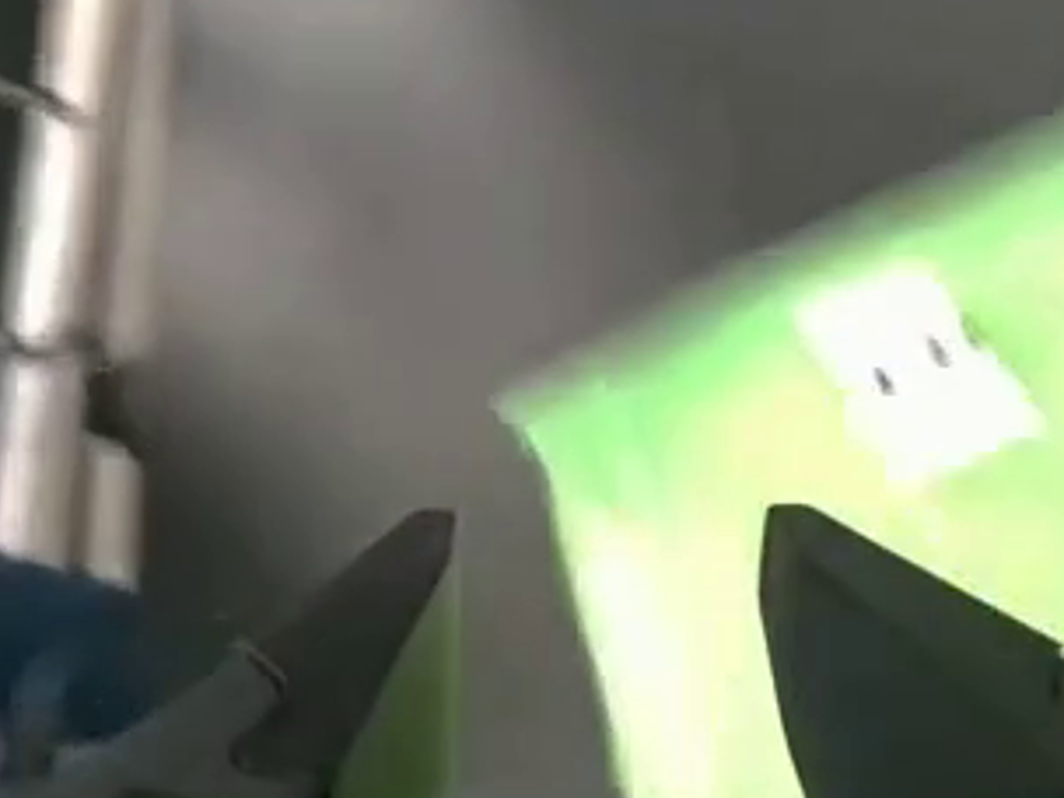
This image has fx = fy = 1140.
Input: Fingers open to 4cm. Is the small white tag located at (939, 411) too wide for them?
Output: Nope
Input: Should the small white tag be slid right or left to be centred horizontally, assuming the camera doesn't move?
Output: Left
